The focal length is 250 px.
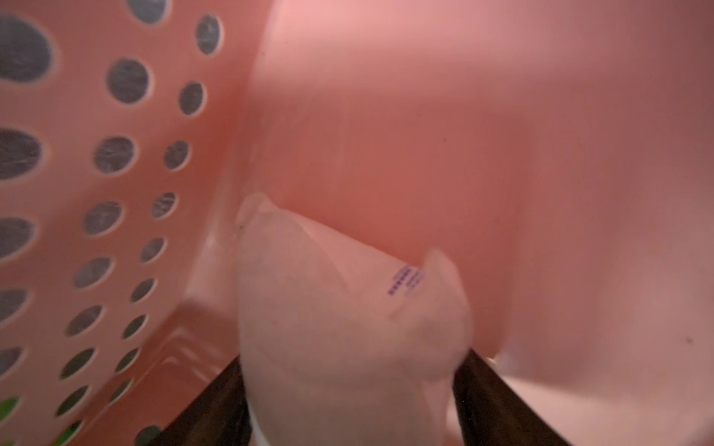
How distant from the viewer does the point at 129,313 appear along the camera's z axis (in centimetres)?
8.1

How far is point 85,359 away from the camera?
7.3cm

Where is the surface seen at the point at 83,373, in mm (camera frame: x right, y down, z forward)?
(-80, 43, 74)

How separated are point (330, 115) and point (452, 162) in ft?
0.136

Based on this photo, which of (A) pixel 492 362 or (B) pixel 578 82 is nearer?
(B) pixel 578 82

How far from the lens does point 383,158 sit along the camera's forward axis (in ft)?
0.268

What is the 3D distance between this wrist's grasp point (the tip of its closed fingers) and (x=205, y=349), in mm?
73

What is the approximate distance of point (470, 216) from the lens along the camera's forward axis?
0.082 metres

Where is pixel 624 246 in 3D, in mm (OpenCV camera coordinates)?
(85, 8, 78)

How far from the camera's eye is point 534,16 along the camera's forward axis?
0.068m

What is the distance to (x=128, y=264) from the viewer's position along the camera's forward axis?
2.80 inches

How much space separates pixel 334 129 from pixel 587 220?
84 millimetres

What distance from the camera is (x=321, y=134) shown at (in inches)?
3.26

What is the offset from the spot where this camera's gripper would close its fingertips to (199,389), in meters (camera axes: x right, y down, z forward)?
(-0.074, 0.021, 0.018)

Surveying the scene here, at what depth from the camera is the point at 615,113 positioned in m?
0.070

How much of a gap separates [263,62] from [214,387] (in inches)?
3.69

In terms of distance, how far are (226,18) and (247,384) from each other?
0.093 m

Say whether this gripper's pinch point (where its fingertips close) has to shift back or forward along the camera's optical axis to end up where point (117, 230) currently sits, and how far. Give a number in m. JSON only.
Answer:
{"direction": "back", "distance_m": 0.032}

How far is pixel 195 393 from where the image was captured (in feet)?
0.365

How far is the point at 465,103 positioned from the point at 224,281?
106 millimetres

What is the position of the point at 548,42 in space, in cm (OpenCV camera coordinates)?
(5.4, -4.5, 6.9)

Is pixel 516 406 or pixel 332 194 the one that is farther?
pixel 332 194

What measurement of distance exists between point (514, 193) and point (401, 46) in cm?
5.4

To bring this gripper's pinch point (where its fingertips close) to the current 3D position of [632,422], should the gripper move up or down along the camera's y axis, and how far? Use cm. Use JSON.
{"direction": "down", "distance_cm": 1.8}
